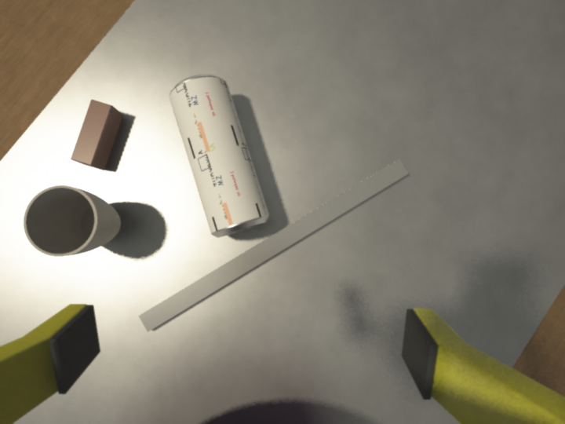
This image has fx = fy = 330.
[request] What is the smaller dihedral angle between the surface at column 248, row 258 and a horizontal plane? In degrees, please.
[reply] 0°
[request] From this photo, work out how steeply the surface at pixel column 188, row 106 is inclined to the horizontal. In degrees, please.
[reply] 23°
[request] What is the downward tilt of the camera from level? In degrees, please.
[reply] 85°
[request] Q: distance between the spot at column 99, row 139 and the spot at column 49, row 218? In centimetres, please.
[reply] 7.9 centimeters
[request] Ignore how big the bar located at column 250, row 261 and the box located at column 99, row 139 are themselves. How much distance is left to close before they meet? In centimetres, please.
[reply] 13.4 centimeters
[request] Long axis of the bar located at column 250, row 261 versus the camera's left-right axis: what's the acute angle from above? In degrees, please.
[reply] 31°
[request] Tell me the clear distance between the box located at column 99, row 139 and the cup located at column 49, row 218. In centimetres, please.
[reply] 2.7 centimeters
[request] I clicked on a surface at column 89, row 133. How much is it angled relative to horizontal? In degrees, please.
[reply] 0°
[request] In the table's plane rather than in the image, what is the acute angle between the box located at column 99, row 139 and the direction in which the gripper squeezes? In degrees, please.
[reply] 74°
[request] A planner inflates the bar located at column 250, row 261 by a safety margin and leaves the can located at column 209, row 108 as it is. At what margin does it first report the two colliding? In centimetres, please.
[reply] 1.5 centimeters
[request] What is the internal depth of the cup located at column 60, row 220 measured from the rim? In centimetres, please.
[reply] 5.8 centimeters
